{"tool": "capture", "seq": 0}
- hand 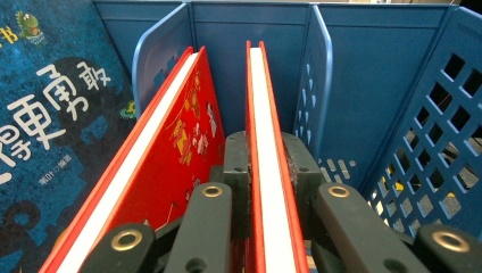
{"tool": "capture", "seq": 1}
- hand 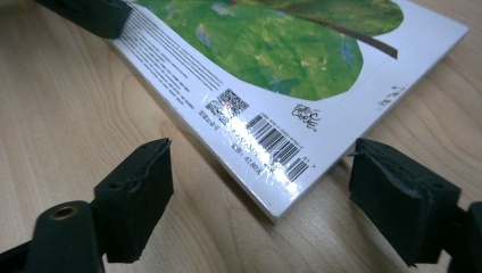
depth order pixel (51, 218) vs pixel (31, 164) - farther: Pixel (31, 164)
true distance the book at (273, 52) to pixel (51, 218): 4.3 inches
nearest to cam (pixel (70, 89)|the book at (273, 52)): The book at (273, 52)
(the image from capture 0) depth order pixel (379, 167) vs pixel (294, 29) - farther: Pixel (379, 167)
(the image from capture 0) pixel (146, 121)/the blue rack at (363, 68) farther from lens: The blue rack at (363, 68)
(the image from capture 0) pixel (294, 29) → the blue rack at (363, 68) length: 2.3 inches
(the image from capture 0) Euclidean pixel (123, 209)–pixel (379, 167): 8.7 inches
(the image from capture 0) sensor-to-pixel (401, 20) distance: 6.0 inches
